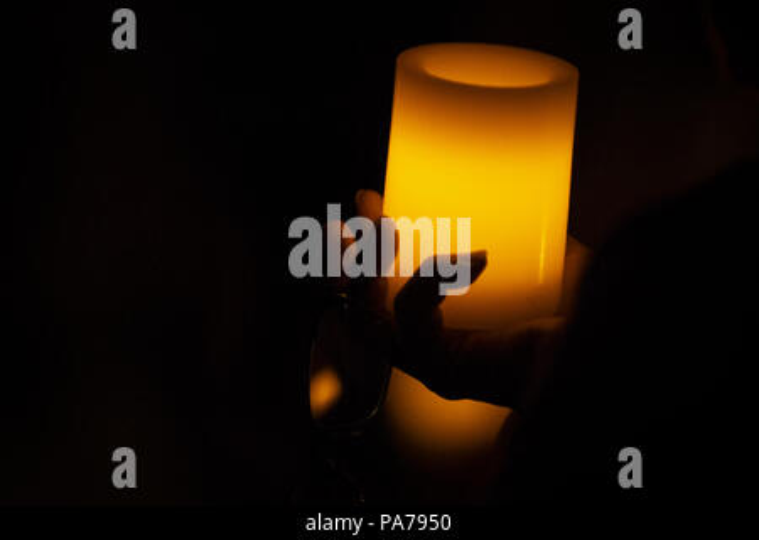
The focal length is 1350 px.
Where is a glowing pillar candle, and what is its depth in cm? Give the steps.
Position in the image: (486, 179)
Edge pixels: (466, 442), (493, 48)
Size in pixels = √((493 − 466)² + (442 − 48)²) = 395 px
True size ≈ 15.5 cm
Distance = focal length × true size ÷ size in pixels = 1350 × 15.5 ÷ 395 = 53.0 cm
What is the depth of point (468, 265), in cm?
51.7
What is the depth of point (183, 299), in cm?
58.6
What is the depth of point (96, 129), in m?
0.549
